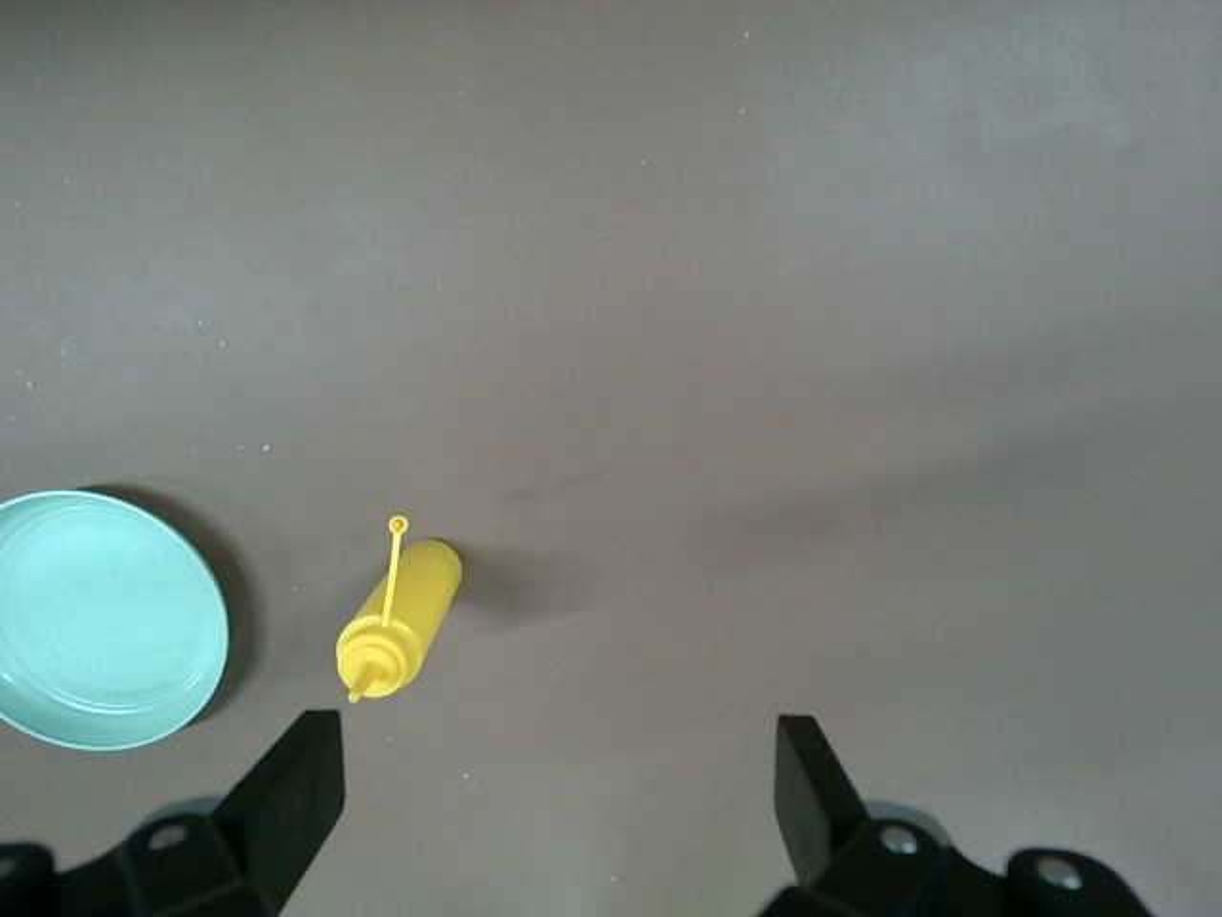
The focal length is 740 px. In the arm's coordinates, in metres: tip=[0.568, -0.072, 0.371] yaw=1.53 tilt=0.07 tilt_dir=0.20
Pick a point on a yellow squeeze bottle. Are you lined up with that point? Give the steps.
Yellow squeeze bottle: pixel (384, 644)
Spot straight below the gripper: (587, 453)
Gap right in the image ≈ -0.107 m
Gap up in the image ≈ -0.077 m
Image right, in the arm's axes = (cos(yaw), sin(yaw)) = (cos(1.53), sin(1.53)) = (0.041, 0.999)
Image up, in the arm's axes = (-sin(yaw), cos(yaw)) = (-0.999, 0.041)
Move = gap right × image right + gap up × image up = -0.107 × (0.041, 0.999) + (-0.077) × (-0.999, 0.041) = (0.073, -0.110) m
Target = tip + move = (0.568, -0.072) + (0.073, -0.110) = (0.641, -0.182) m
Length of the move = √(0.073² + (-0.110)²) = 0.132 m
Lined up (within 0.02 m)? 0.132 ≥ 0.02, so no
